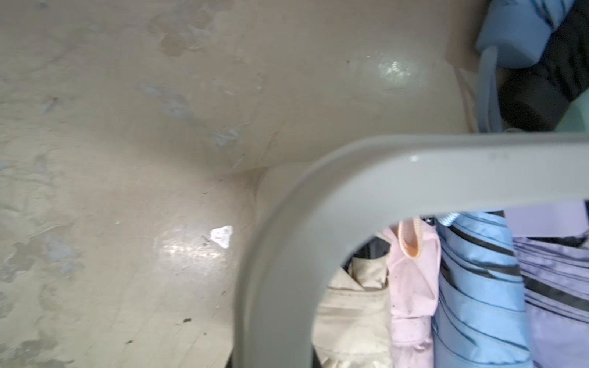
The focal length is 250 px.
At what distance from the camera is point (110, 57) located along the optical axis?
14.5cm

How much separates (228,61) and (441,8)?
0.167 m

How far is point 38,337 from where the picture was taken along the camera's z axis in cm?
16.0

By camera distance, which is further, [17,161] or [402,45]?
[402,45]

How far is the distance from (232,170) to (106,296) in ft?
0.414

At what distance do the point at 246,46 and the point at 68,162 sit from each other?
0.136 metres

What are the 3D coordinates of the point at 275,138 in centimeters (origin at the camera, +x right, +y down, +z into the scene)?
(-1.5, -3.1, 18.2)

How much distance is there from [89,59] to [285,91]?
12.3 centimetres

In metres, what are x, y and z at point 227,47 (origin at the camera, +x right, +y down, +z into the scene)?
(-0.045, -0.084, 0.163)

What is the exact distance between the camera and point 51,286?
0.157 m

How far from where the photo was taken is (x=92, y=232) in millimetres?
159

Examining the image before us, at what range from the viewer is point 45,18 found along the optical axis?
0.133 metres

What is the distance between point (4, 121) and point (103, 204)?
0.226ft

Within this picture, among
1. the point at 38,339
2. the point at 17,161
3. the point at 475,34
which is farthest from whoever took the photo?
the point at 475,34

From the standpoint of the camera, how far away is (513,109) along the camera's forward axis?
0.709 ft

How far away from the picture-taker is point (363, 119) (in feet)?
0.650

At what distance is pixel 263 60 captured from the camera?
170 mm

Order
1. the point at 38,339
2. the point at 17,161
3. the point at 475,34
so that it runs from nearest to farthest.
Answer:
the point at 17,161 < the point at 38,339 < the point at 475,34

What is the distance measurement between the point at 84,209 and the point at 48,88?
73 mm

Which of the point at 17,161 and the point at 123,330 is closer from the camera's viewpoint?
the point at 17,161

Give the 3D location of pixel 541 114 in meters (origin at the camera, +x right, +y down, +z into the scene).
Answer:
(0.192, -0.051, 0.210)

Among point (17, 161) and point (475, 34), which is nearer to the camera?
point (17, 161)

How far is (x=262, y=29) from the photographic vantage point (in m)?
0.167
